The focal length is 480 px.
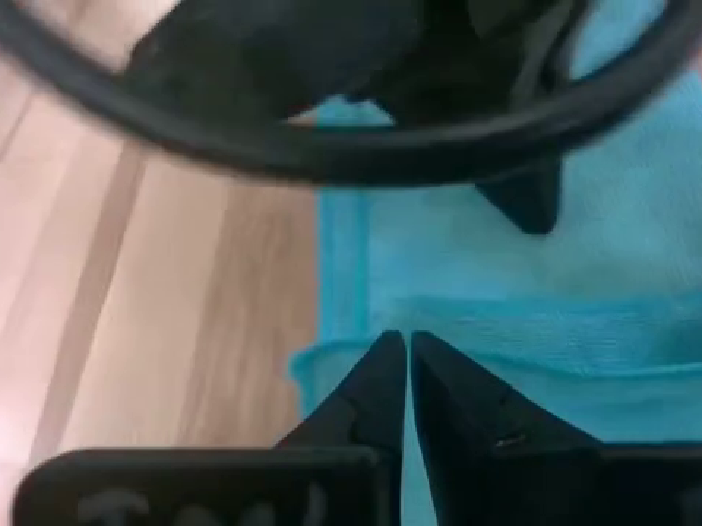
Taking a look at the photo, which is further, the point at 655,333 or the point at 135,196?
the point at 135,196

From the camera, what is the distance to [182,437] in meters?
0.160

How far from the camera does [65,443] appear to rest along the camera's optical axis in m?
0.166

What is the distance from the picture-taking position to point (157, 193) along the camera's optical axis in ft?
0.697

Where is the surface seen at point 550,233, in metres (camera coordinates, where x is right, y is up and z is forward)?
(0.071, 0.011, 0.168)

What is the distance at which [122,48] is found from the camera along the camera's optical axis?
0.267 m

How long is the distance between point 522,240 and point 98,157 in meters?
0.198

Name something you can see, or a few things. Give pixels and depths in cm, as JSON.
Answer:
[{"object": "light blue towel", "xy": [622, 278], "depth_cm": 15.5}]

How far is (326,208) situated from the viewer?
192mm

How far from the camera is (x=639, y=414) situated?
0.447ft

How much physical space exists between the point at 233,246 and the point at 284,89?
132 millimetres

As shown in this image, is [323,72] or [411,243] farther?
[411,243]

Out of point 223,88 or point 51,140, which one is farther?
point 51,140

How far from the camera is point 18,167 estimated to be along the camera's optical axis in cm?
23.6

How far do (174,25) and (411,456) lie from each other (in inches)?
4.94

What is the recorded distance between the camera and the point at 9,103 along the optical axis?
0.262 metres

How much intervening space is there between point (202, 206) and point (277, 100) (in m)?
0.147

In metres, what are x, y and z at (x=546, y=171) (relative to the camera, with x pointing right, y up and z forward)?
(0.060, 0.028, 0.144)
